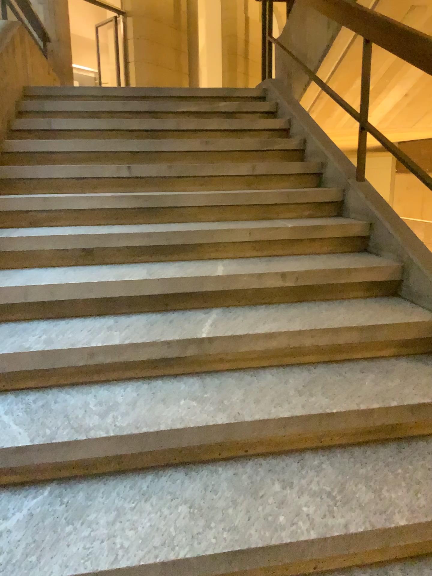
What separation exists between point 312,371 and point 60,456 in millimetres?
910

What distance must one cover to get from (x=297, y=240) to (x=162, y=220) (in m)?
0.71

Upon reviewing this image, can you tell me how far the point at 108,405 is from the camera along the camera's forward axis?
152 centimetres

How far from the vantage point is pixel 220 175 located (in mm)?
2920

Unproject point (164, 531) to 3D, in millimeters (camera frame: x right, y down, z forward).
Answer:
(-127, 624, 1195)

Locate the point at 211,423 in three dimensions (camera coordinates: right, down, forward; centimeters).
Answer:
(-1, 42, 142)

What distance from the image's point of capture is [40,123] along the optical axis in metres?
3.24

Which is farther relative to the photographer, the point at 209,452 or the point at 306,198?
the point at 306,198

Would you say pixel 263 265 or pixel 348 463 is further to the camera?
pixel 263 265

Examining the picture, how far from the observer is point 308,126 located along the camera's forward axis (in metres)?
3.30

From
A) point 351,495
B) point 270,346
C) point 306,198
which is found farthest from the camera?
point 306,198

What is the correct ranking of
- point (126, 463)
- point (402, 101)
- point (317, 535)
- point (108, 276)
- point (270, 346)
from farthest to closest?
point (402, 101) → point (108, 276) → point (270, 346) → point (126, 463) → point (317, 535)

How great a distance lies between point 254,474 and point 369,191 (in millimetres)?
1647

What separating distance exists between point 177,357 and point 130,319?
0.27 metres

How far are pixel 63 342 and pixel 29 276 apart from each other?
401mm

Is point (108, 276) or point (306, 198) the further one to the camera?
point (306, 198)

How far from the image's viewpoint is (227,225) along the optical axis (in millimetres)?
2482

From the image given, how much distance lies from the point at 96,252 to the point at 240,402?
108 centimetres

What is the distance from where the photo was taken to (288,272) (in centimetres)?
209

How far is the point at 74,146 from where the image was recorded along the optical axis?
3.07m

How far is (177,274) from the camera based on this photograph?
2023 millimetres

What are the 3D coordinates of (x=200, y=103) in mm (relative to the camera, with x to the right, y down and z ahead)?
(-121, -1459, 3910)

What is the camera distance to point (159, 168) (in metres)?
2.93
